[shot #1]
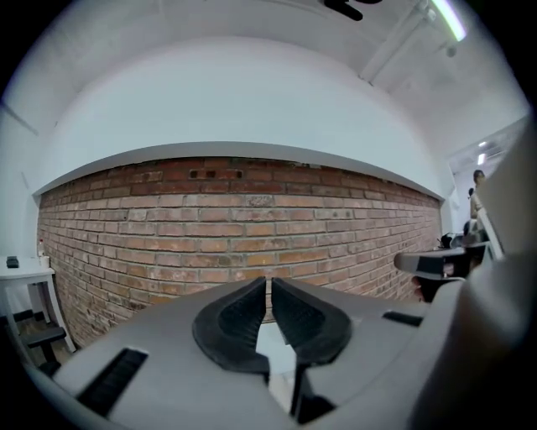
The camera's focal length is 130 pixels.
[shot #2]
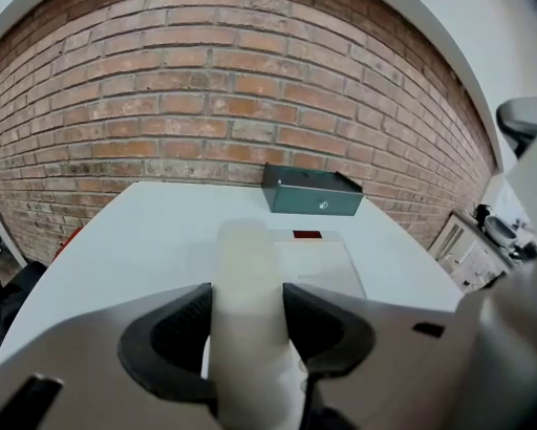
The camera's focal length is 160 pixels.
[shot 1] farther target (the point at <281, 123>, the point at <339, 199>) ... the point at <339, 199>
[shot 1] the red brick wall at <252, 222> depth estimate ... 49.6 cm
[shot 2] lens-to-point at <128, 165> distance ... 34.1 cm
